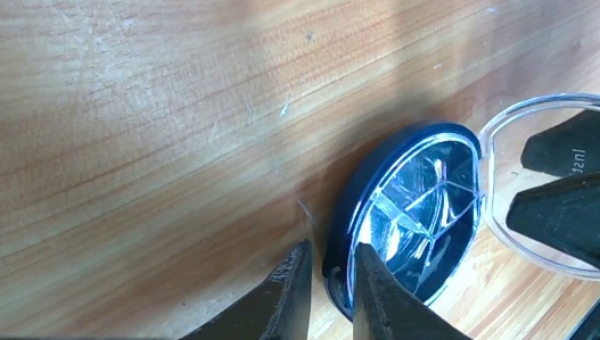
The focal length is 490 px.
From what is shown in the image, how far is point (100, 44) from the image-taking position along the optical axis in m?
0.098

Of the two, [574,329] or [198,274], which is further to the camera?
[574,329]

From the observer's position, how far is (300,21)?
12.5cm

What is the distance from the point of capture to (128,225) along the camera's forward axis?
11.3 centimetres

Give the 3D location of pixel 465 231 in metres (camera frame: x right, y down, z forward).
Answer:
(0.059, 0.022, 0.173)

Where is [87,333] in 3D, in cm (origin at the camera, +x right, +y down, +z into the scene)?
(-4.9, 3.8, 11.5)

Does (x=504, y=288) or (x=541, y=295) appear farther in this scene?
(x=541, y=295)

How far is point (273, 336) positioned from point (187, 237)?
51mm

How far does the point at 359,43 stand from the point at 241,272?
72 millimetres

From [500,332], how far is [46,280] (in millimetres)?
263

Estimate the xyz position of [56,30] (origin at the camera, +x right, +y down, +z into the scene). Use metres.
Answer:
(-0.044, -0.025, 0.093)

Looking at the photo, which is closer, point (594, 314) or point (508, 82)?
point (508, 82)

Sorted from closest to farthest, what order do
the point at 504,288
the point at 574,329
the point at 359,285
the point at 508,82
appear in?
the point at 359,285
the point at 508,82
the point at 504,288
the point at 574,329

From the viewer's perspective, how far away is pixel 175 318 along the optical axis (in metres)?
0.130

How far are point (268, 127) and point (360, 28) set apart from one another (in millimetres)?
39

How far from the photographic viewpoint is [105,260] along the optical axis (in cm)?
11.2

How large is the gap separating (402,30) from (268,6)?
0.049 metres

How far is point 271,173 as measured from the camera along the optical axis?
5.29 inches

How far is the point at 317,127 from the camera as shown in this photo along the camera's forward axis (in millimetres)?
140

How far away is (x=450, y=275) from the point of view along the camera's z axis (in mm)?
172

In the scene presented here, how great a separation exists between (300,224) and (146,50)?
2.65 inches

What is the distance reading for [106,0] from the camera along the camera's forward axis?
0.096 meters

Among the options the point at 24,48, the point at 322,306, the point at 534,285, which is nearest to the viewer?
the point at 24,48
